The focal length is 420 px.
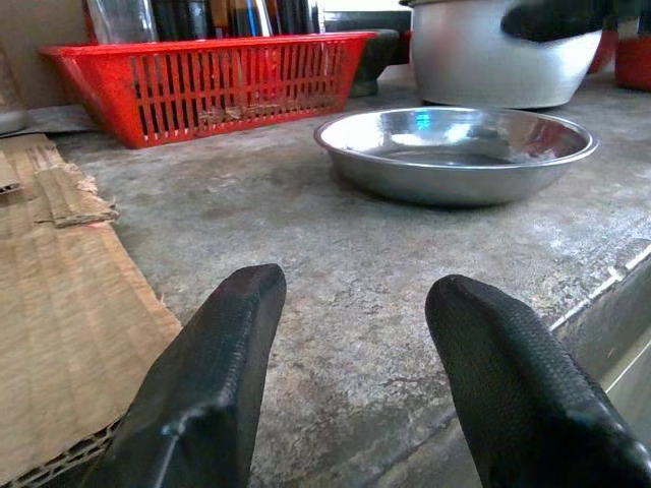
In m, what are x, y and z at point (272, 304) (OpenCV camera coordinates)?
(-0.014, 0.014, 0.101)

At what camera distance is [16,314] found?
143 millimetres

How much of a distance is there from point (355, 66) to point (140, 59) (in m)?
0.232

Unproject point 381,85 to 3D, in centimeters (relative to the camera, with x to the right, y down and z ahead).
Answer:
(8.4, -26.1, 67.6)

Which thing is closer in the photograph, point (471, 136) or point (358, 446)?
point (358, 446)

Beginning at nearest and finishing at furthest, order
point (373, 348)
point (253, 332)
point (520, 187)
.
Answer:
point (253, 332)
point (373, 348)
point (520, 187)

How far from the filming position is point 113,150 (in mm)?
364

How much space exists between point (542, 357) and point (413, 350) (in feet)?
0.226

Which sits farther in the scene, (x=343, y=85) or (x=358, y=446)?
(x=343, y=85)

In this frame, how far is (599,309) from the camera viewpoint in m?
0.162

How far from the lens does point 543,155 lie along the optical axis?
0.873 feet

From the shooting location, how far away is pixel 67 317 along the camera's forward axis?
0.140 meters

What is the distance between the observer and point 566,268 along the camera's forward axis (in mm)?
171

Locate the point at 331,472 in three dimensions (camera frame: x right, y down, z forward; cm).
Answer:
(0.0, 5.3, 9.8)

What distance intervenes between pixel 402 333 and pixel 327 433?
4.5 centimetres

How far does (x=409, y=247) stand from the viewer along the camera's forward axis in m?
0.189

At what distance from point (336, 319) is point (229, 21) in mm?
375

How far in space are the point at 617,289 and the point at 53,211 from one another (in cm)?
26.6

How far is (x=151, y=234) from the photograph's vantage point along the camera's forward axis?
0.698ft

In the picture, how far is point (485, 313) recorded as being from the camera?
0.255ft

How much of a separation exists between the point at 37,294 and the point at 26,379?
0.051m

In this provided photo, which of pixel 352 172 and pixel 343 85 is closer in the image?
pixel 352 172

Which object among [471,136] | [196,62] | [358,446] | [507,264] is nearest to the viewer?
[358,446]
